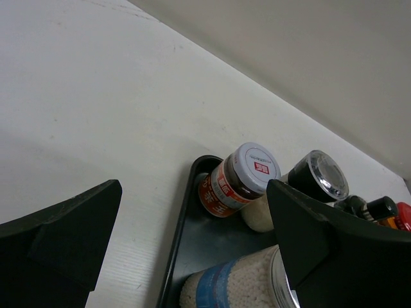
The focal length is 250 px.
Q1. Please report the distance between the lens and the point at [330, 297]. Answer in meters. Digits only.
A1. 0.078

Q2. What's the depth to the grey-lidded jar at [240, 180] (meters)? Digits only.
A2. 0.268

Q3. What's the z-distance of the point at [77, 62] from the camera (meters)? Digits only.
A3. 0.347

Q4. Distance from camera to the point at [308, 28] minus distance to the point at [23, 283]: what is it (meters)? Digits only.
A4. 0.444

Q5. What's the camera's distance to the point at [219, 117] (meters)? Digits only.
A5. 0.449

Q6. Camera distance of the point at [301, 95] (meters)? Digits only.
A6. 0.637

